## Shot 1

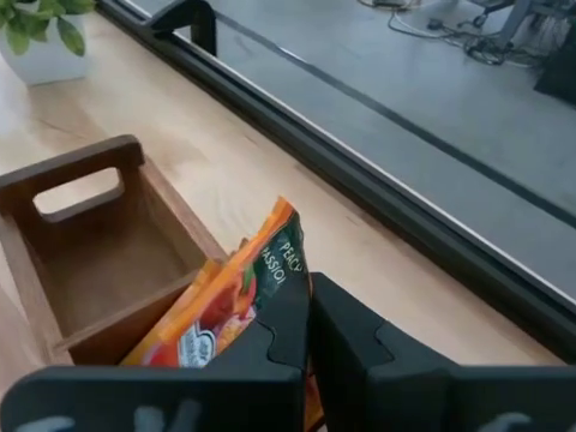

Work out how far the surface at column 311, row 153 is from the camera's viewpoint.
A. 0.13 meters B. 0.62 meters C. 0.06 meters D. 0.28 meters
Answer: D. 0.28 meters
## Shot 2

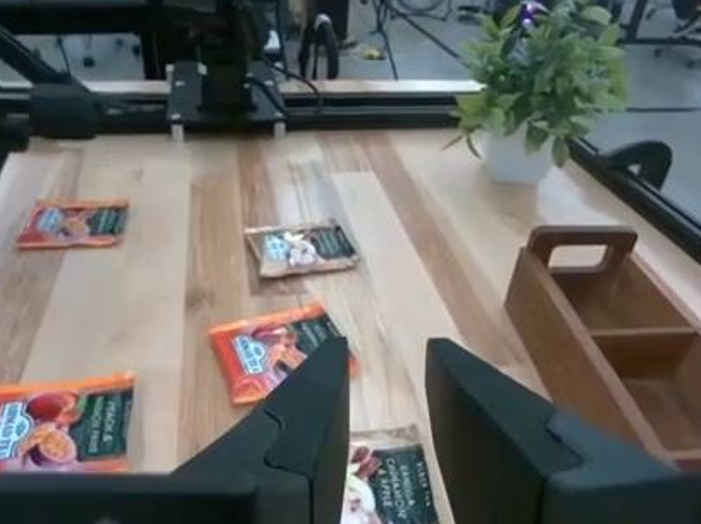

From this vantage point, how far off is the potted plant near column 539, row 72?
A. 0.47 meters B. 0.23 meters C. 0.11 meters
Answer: A. 0.47 meters
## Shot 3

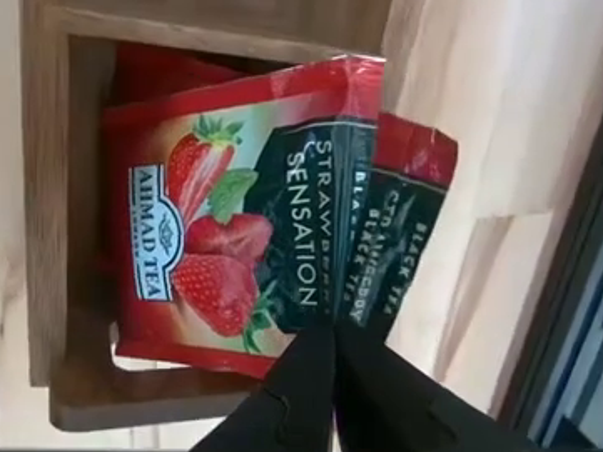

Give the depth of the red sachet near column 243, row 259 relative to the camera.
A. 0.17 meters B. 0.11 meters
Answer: B. 0.11 meters
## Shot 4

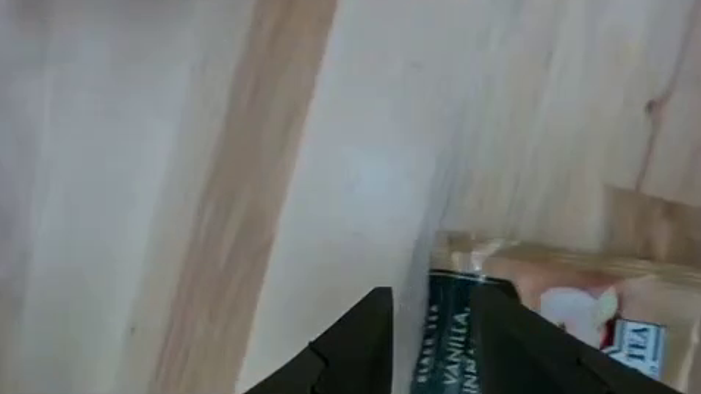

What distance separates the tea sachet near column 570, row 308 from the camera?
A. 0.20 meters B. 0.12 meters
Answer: B. 0.12 meters
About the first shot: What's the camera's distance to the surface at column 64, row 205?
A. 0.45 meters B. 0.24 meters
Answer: B. 0.24 meters
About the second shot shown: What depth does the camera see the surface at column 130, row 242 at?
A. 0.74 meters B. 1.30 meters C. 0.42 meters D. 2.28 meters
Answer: C. 0.42 meters
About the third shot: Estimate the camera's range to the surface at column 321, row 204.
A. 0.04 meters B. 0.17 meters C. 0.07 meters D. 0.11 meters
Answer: D. 0.11 meters
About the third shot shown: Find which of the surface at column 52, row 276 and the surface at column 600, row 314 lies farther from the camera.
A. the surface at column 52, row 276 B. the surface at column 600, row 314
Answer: B. the surface at column 600, row 314
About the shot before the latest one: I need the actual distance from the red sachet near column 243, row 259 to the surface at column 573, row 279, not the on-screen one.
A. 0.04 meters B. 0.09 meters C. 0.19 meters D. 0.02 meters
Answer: C. 0.19 meters
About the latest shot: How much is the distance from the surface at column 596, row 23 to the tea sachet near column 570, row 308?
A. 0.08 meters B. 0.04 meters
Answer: A. 0.08 meters
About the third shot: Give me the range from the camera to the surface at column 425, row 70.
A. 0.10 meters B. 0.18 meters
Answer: B. 0.18 meters
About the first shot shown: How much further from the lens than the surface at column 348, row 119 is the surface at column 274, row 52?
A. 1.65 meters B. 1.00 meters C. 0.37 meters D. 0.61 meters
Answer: C. 0.37 meters
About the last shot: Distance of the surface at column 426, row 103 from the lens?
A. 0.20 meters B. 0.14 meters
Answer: B. 0.14 meters
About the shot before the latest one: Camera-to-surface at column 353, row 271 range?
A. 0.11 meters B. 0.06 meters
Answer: A. 0.11 meters
